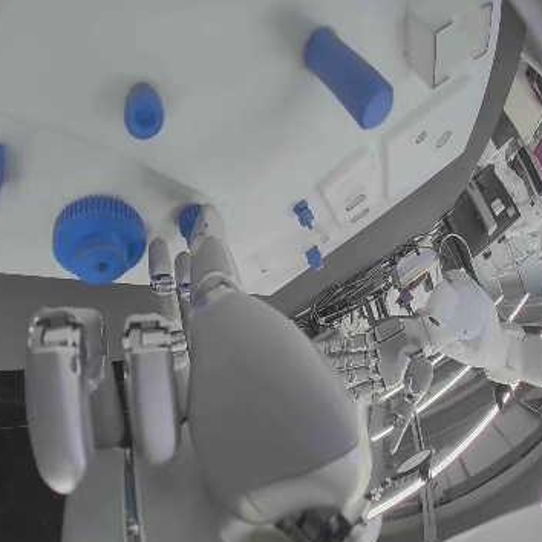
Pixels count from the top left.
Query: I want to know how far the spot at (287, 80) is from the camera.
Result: 3.1 inches
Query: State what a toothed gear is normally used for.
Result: Transmitting rotation between machine parts
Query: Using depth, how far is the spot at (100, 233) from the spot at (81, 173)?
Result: 1.2 inches
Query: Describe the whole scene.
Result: A silvery robotic hand reaches toward a pale work surface with several blue parts on it, seen at a tilted angle. White boxy fixtures with openings sit along the surface. Another robotic hand and arm, cables and bright strips of light are visible in the background on the right.
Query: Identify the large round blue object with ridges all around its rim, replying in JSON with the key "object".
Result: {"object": "gear"}
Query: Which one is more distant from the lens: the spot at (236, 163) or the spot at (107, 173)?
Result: The spot at (236, 163)
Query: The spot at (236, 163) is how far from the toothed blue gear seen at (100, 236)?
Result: 3.4 inches
